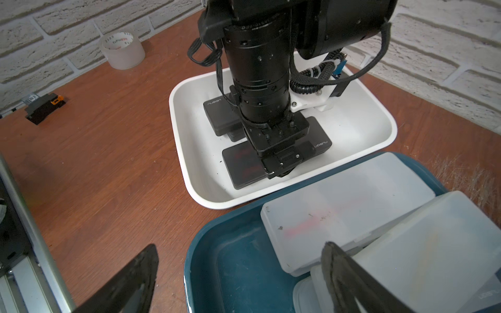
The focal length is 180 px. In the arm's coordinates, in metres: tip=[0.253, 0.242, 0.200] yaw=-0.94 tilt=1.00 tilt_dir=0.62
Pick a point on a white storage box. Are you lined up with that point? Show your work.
White storage box: at (345, 209)
Where the gripper would land if lowered straight down: (240, 261)
Error right in the picture ~ 0.120 m
Error up in the picture ~ 0.049 m
Picture right, in the arm's axes = (cos(yaw), sin(yaw)) = (cos(-0.94), sin(-0.94)) = (0.590, -0.808)
Picture up, in the arm's axes = (-sin(yaw), cos(yaw)) = (0.808, 0.590)
Move = error right * picture right + error up * picture up = 0.120 * (0.590, -0.808) + 0.049 * (0.808, 0.590) = (0.110, -0.068) m
New position = tip + move = (0.253, 0.242) + (0.110, -0.068) = (0.363, 0.174) m
Length of the move = sqrt(0.110**2 + (-0.068)**2) = 0.129 m
Lined up (within 0.02 m)? 0.129 >= 0.02, so no
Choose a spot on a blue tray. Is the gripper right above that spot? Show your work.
Blue tray: at (237, 279)
Where the gripper would land if lowered straight down: (240, 261)
Error right in the picture ~ -0.003 m
Error up in the picture ~ -0.021 m
Picture right, in the arm's axes = (cos(yaw), sin(yaw)) = (cos(-0.94), sin(-0.94)) = (0.590, -0.808)
Picture up, in the arm's axes = (-sin(yaw), cos(yaw)) = (0.808, 0.590)
Move = error right * picture right + error up * picture up = -0.003 * (0.590, -0.808) + (-0.021) * (0.808, 0.590) = (-0.019, -0.010) m
New position = tip + move = (0.253, 0.242) + (-0.019, -0.010) = (0.234, 0.232) m
Length of the move = sqrt((-0.019)**2 + (-0.010)**2) = 0.021 m
Lined up (within 0.02 m)? 0.021 >= 0.02, so no
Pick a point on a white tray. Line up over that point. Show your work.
White tray: at (359, 125)
Where the gripper would land if lowered straight down: (240, 261)
Error right in the picture ~ 0.228 m
Error up in the picture ~ 0.215 m
Picture right, in the arm's axes = (cos(yaw), sin(yaw)) = (cos(-0.94), sin(-0.94)) = (0.590, -0.808)
Picture up, in the arm's axes = (-sin(yaw), cos(yaw)) = (0.808, 0.590)
Move = error right * picture right + error up * picture up = 0.228 * (0.590, -0.808) + 0.215 * (0.808, 0.590) = (0.308, -0.057) m
New position = tip + move = (0.253, 0.242) + (0.308, -0.057) = (0.561, 0.185) m
Length of the move = sqrt(0.308**2 + (-0.057)**2) = 0.313 m
Lined up before the move (within 0.02 m)? 0.313 >= 0.02, so no
